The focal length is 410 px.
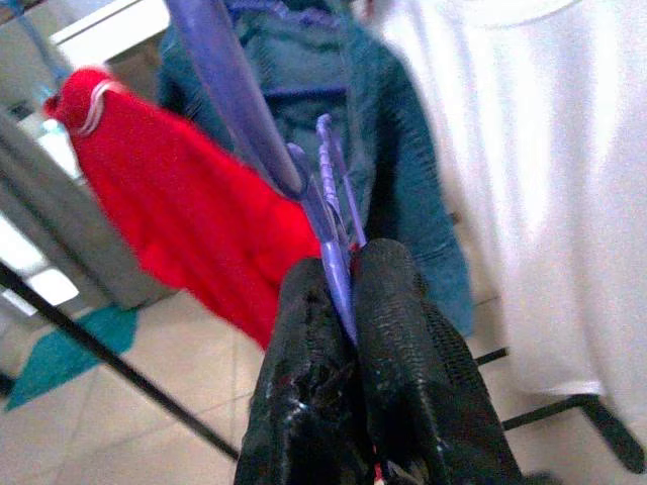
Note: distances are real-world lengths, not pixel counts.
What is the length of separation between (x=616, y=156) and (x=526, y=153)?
0.10 meters

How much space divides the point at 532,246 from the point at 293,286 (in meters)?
0.62

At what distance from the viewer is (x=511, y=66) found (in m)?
0.46

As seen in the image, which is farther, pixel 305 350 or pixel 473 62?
pixel 473 62

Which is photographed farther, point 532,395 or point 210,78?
point 532,395

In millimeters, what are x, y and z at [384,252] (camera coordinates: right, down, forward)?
(12, 3, 82)

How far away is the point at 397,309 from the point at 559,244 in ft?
2.01

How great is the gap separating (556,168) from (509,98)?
10.4cm

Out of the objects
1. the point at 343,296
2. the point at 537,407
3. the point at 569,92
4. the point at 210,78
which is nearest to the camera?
the point at 210,78

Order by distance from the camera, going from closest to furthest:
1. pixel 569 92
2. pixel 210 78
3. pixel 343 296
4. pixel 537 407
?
pixel 210 78, pixel 343 296, pixel 569 92, pixel 537 407

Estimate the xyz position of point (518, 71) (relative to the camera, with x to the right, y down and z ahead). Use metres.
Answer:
(0.215, -0.187, 0.455)

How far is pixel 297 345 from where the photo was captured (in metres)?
0.06

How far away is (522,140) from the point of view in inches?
19.80

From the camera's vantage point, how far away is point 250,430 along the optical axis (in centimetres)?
5.8

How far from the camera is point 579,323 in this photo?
2.218ft

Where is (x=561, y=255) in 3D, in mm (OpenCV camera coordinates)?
(348, 24, 600)

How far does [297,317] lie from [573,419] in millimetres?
939

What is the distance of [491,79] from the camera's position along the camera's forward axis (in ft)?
1.56

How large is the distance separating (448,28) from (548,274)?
402 millimetres

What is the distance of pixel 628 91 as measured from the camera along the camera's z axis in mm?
398

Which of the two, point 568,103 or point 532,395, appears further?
point 532,395

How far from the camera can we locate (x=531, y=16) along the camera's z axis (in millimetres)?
416

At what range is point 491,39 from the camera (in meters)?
0.45
